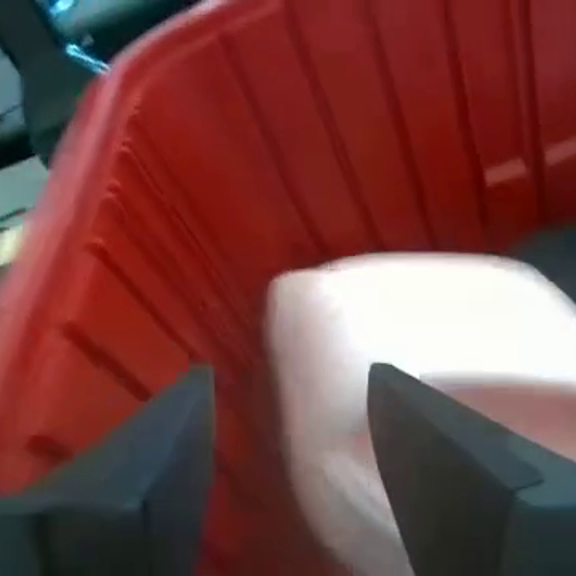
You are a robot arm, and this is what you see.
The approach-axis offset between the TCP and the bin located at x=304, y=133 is 18.3 cm.
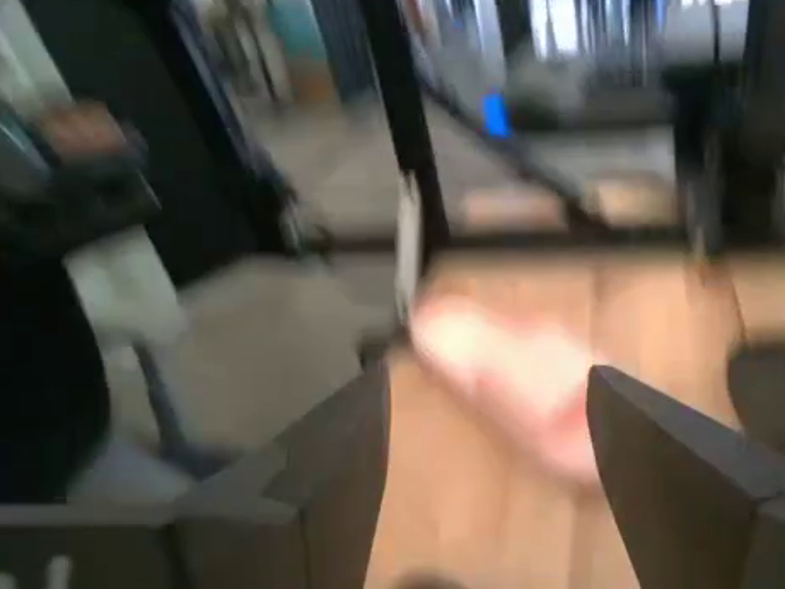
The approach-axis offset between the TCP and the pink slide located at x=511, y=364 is 29.6 cm.
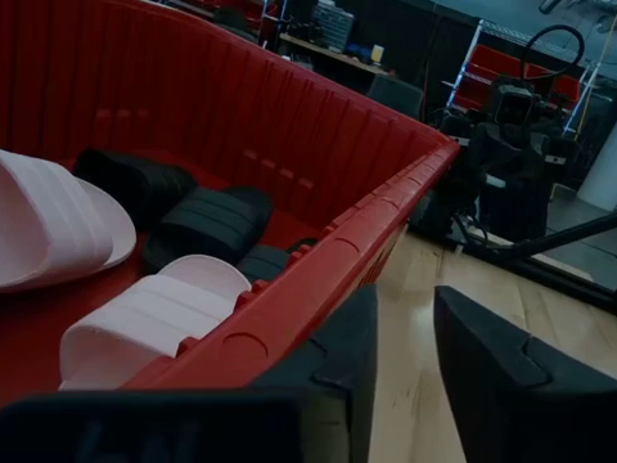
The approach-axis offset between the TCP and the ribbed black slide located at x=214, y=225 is 27.0 cm.
